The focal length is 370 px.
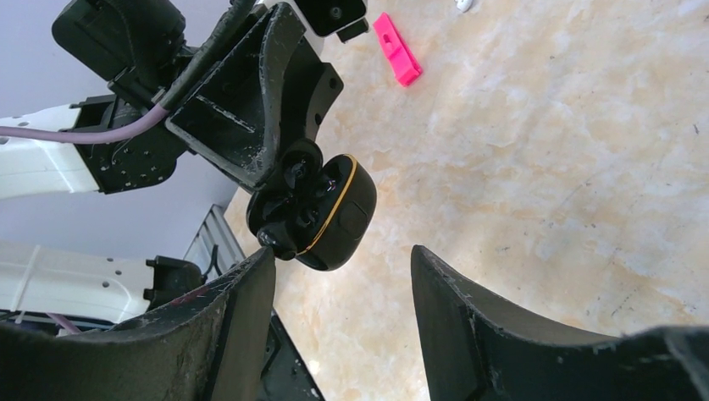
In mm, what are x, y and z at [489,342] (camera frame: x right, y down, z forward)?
(25, 26, 67)

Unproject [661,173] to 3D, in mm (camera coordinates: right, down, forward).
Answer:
(203, -18, 239)

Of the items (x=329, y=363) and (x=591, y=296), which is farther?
(x=329, y=363)

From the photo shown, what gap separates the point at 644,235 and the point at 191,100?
289 millimetres

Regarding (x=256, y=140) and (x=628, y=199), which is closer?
(x=256, y=140)

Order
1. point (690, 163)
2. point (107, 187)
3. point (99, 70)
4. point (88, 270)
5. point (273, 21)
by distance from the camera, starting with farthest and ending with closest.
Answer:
point (88, 270), point (107, 187), point (99, 70), point (690, 163), point (273, 21)

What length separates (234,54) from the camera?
206mm

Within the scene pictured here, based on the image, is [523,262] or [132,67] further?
[523,262]

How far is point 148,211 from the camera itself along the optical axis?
0.70 meters

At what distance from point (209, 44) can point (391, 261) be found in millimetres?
258

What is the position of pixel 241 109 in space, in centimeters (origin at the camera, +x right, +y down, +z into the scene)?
(-6.0, -4.8, 19.5)

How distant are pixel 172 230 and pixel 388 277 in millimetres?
548

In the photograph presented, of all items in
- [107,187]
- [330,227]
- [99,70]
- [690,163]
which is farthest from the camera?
[107,187]

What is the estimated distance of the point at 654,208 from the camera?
0.24 metres

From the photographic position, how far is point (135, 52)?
24.5 centimetres

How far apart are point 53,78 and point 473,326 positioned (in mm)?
704

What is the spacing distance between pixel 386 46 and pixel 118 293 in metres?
0.44

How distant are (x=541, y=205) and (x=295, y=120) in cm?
20.2

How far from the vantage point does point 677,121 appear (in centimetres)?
24.3

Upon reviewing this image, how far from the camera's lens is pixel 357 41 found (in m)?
0.58

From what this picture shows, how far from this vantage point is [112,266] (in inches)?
15.91

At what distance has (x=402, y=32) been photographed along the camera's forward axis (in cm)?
49.7

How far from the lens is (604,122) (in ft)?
0.90
